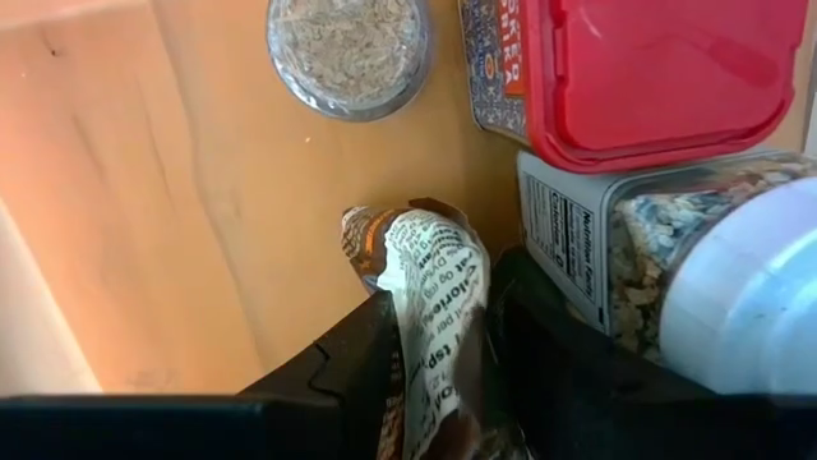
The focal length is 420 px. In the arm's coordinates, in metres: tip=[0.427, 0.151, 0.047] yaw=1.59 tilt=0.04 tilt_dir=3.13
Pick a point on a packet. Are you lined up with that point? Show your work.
Packet: pixel (415, 251)
Going straight down, the gripper lands at: (450, 305)
Gap right in the picture ≈ -0.009 m
Gap up in the picture ≈ 0.017 m
Picture right, in the arm's axes = (cos(yaw), sin(yaw)) = (cos(1.59), sin(1.59)) = (-0.019, 1.000)
Picture up, in the arm's axes = (-sin(yaw), cos(yaw)) = (-1.000, -0.019)
Move = gap right · picture right + gap up · picture up = -0.009 · (-0.019, 1.000) + 0.017 · (-1.000, -0.019) = (-0.017, -0.009) m
Target = tip + move = (0.427, 0.151) + (-0.017, -0.009) = (0.410, 0.142) m
Length of the move = √((-0.017)² + (-0.009)²) = 0.019 m
Lined up (within 0.02 m)? 0.019 < 0.02, so yes
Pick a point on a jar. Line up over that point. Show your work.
Jar: pixel (350, 45)
Going straight down, the gripper lands at: (450, 305)
Gap right in the picture ≈ -0.031 m
Gap up in the picture ≈ 0.071 m
Picture right, in the arm's axes = (cos(yaw), sin(yaw)) = (cos(1.59), sin(1.59)) = (-0.019, 1.000)
Picture up, in the arm's axes = (-sin(yaw), cos(yaw)) = (-1.000, -0.019)
Move = gap right · picture right + gap up · picture up = -0.031 · (-0.019, 1.000) + 0.071 · (-1.000, -0.019) = (-0.070, -0.032) m
Target = tip + move = (0.427, 0.151) + (-0.070, -0.032) = (0.357, 0.119) m
Length of the move = √((-0.070)² + (-0.032)²) = 0.077 m
Lined up before the move (within 0.02 m)? 0.077 ≥ 0.02, so no
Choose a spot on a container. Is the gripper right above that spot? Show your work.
Container: pixel (628, 84)
Going straight down, the gripper lands at: (450, 305)
Gap right in the picture ≈ 0.027 m
Gap up in the picture ≈ 0.053 m
Picture right, in the arm's axes = (cos(yaw), sin(yaw)) = (cos(1.59), sin(1.59)) = (-0.019, 1.000)
Picture up, in the arm's axes = (-sin(yaw), cos(yaw)) = (-1.000, -0.019)
Move = gap right · picture right + gap up · picture up = 0.027 · (-0.019, 1.000) + 0.053 · (-1.000, -0.019) = (-0.054, 0.026) m
Target = tip + move = (0.427, 0.151) + (-0.054, 0.026) = (0.373, 0.177) m
Length of the move = √((-0.054)² + 0.026²) = 0.060 m
Lined up (within 0.02 m)? 0.060 ≥ 0.02, so no
